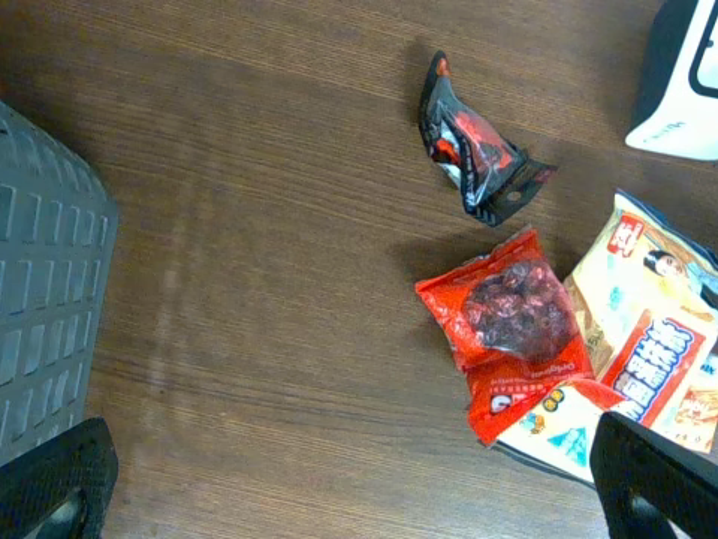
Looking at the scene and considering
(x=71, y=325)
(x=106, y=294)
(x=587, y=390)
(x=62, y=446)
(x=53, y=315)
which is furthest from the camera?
(x=106, y=294)

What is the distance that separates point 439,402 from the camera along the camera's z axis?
0.397 meters

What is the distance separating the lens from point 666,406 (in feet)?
1.108

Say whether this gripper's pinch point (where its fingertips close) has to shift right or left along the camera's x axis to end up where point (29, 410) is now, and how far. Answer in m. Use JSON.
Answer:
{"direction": "left", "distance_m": 0.188}

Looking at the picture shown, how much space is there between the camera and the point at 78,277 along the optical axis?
1.049 feet

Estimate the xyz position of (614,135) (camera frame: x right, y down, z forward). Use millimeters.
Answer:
(213, -112, 404)

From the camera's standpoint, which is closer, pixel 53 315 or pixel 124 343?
pixel 53 315

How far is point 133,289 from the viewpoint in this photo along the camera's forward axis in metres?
0.389

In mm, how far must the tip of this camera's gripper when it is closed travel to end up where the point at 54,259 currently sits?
256

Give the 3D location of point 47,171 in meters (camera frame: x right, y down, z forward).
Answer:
(-0.168, -0.053, 0.260)

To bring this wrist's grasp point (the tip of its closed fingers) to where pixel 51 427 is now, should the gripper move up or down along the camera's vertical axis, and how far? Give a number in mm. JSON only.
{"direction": "down", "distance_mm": 68}

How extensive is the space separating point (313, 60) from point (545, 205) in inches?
8.85

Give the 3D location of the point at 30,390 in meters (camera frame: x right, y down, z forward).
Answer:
(-0.187, 0.069, 0.274)

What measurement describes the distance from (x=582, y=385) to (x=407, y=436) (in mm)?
141

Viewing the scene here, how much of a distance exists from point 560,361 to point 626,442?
0.284 m

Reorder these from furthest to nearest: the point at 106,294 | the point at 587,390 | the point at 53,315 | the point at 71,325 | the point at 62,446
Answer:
the point at 106,294 → the point at 587,390 → the point at 71,325 → the point at 53,315 → the point at 62,446

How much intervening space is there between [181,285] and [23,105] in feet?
0.635

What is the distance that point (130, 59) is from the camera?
39.1cm

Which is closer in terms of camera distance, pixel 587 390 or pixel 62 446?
pixel 62 446

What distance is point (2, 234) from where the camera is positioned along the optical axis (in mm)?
224

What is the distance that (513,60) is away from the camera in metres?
0.402

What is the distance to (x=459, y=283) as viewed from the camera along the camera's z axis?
366 millimetres

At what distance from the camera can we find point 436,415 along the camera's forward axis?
1.302ft

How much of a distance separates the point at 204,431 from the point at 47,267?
185mm

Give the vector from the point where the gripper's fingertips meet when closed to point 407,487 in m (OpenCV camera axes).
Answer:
(0.041, 0.144, 0.300)

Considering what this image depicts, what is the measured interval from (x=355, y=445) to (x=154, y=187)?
264 mm

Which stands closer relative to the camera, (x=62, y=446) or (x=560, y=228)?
(x=62, y=446)
